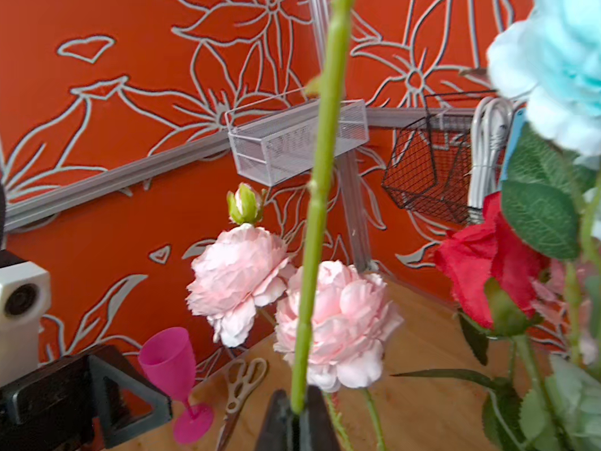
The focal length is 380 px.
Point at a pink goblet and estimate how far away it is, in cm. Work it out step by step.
Location: (167, 360)
Edges: (159, 332), (193, 441)
Span in the image = √((193 − 159)² + (441 − 332)²) = 114 px
Actual span ≈ 19.2 cm
Depth = focal length × actual span ÷ span in the image = 380 × 19.2 ÷ 114 = 64.0 cm
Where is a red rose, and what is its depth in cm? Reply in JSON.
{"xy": [484, 253], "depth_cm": 19.8}
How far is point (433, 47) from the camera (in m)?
0.66
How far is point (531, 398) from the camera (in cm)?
19.6
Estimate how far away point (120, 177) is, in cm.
66.2
